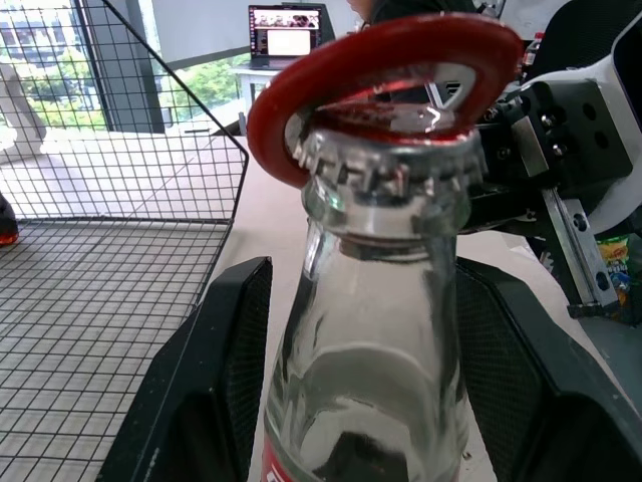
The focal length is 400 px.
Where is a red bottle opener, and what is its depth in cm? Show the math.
Location: (324, 89)
Edges: (248, 135), (521, 47)
Size in pixels = sqrt((521 - 248)**2 + (135 - 47)**2) = 287 px
Actual size ~ 4.3 cm
Distance from the camera = focal length * actual size / size in pixels = 400 * 4.3 / 287 = 6.0 cm
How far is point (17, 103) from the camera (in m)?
0.53
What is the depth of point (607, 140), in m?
0.13
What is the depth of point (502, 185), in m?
0.15
